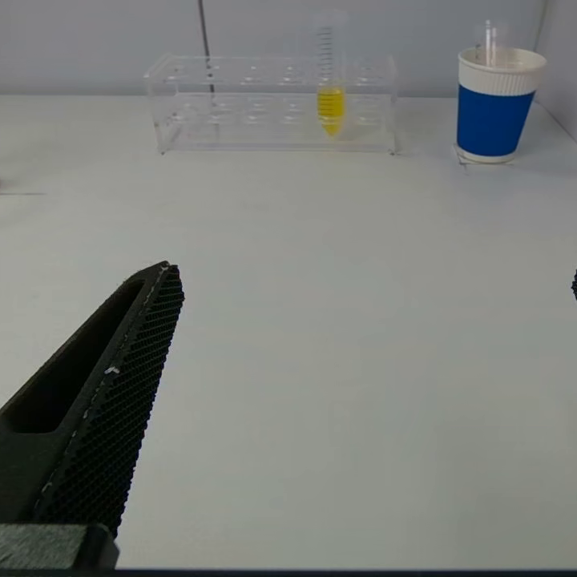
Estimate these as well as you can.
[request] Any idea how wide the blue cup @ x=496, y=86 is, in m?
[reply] 0.064m
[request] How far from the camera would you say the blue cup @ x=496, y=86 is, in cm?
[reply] 45.3cm
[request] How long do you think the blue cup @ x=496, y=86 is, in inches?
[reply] 4.2in
